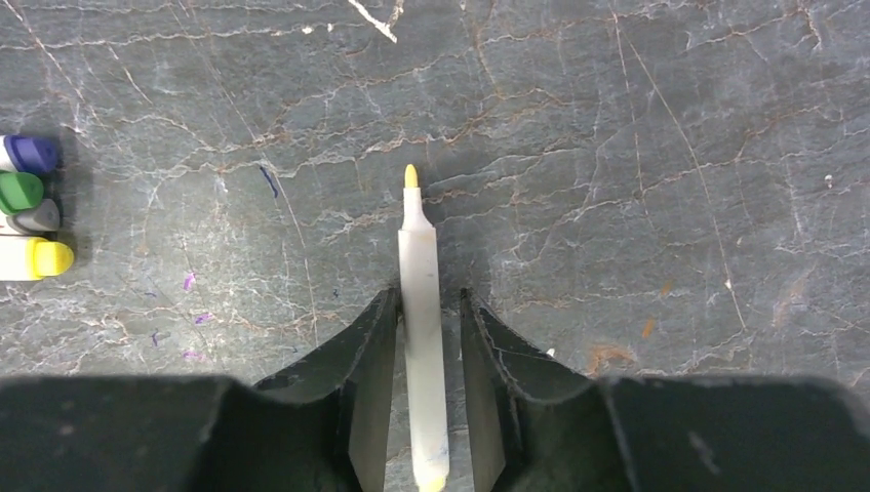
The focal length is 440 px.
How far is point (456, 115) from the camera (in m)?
0.148
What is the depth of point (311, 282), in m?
0.150
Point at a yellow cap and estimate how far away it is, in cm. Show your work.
Pixel: (49, 253)
Edges: (50, 242), (50, 276)
Apparent span = 276 - 242 = 34 px
True span: about 1.0 cm
Depth = focal length * true span / apparent span = 440 * 1.0 / 34 = 12.9 cm
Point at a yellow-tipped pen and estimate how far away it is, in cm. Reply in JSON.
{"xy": [408, 169], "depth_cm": 14.8}
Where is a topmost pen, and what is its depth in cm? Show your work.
Pixel: (28, 153)
Edges: (27, 172), (30, 138)
Apparent span = sqrt((30 - 27)^2 + (172 - 138)^2) = 34 px
True span: about 1.0 cm
Depth = focal length * true span / apparent span = 440 * 1.0 / 34 = 12.9 cm
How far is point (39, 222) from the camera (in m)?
0.133
